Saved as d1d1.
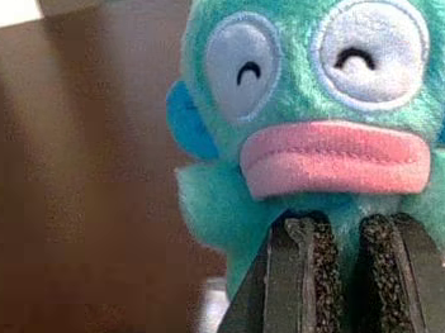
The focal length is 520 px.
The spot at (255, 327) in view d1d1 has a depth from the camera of 2.8 inches.
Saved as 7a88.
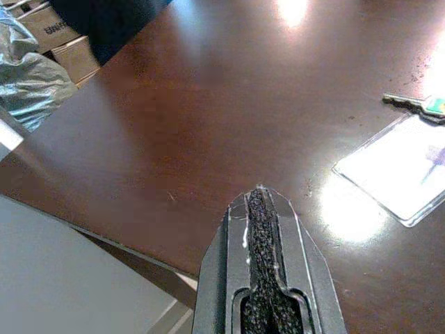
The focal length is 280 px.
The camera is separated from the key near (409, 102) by 8.6 inches.
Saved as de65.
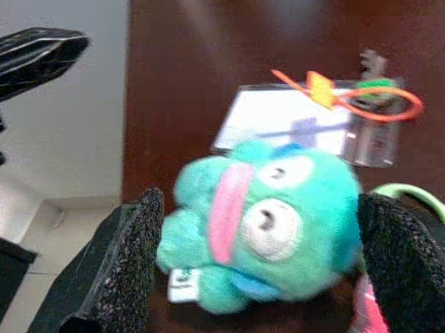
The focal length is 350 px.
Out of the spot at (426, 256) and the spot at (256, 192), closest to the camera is the spot at (426, 256).
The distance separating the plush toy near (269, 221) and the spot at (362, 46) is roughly 6.4 inches.
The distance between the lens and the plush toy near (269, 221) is 5.3 inches.
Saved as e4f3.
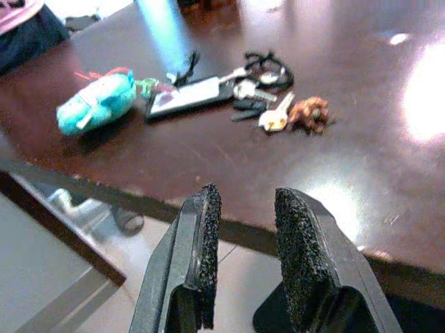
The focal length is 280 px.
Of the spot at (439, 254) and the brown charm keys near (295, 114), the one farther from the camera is the brown charm keys near (295, 114).
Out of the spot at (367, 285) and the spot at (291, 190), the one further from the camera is the spot at (291, 190).
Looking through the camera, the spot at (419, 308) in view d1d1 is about 2.7 inches away.
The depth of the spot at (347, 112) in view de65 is 8.2 inches.
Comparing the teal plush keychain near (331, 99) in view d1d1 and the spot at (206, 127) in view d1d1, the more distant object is the spot at (206, 127) in view d1d1.
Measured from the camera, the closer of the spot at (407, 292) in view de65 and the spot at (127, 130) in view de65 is the spot at (407, 292) in view de65.
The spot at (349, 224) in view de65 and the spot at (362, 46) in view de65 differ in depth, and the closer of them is the spot at (349, 224) in view de65.
